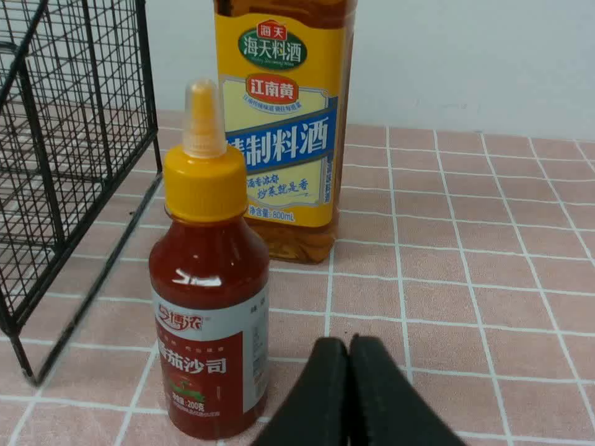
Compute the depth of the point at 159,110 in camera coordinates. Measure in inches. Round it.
The depth is 25 inches.

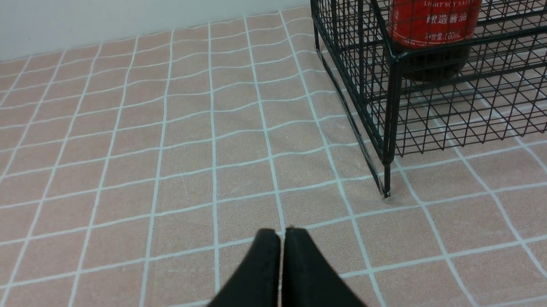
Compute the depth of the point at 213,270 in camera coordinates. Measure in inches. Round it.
The depth is 11 inches.

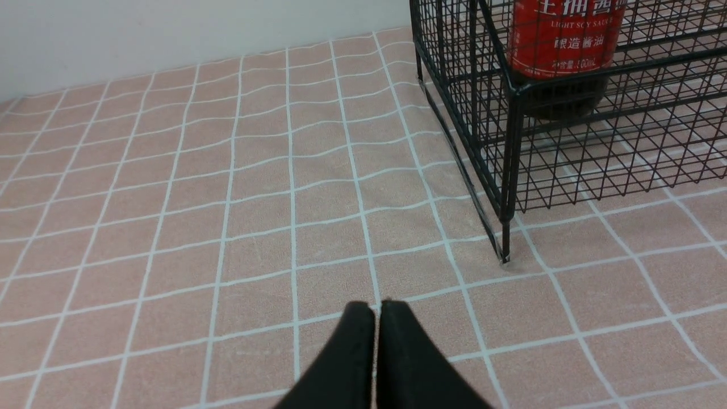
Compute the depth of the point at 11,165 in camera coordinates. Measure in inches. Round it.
The depth is 18 inches.

